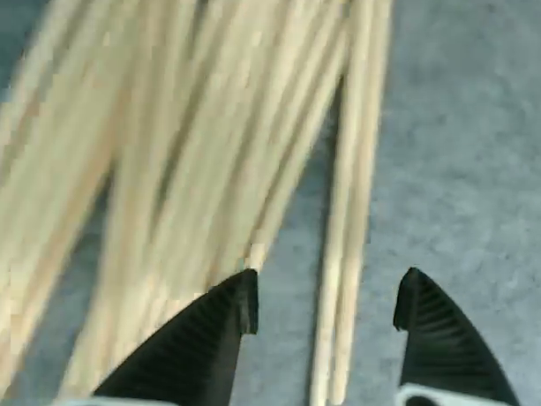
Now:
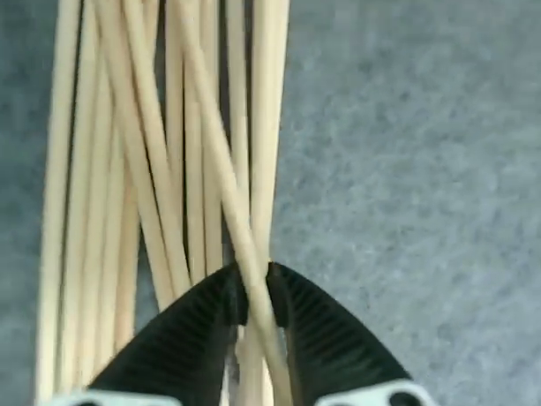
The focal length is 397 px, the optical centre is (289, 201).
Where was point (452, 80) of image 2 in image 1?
[490, 108]
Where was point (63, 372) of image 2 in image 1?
out of view
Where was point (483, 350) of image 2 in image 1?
hidden
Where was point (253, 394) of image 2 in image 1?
hidden
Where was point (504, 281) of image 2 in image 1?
hidden
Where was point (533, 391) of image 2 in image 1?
out of view
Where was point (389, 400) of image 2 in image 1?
on the gripper
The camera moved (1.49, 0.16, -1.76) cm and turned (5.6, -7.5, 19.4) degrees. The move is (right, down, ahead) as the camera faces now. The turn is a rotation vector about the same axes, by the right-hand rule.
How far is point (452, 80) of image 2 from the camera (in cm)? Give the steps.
Match in image 1: (490, 108)
Lens distortion: small
Corrected for the turn = (490, 108) rotated by (-5.6, 7.5, -19.4) degrees = (513, 70)
Shift in x = 513 − 452 = 61 px
Pixels from centre = 513 − 289 = 224 px
Depth = (focal length × move right − pixels from centre × move ahead) / shift = (397 × 1.49 − 224 × (-1.76)) / 61 = (591.53 − (-394.24)) / 61 = 985.77 / 61 = 16.2 cm
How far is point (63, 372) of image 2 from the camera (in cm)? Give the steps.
Match in image 1: out of view, so can't triangulate
Depth ≈ 12.4 cm
